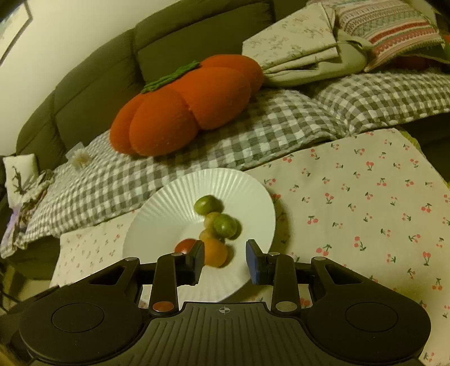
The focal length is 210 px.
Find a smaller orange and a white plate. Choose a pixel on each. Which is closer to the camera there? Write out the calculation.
Smaller orange: at (216, 253), depth ≈ 21.4 cm
White plate: at (168, 219), depth ≈ 30.2 cm
Depths: 21.4 < 30.2
Closer to the camera: smaller orange
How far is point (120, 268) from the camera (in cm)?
7.9
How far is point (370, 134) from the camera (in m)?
0.266
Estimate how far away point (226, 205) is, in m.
0.285
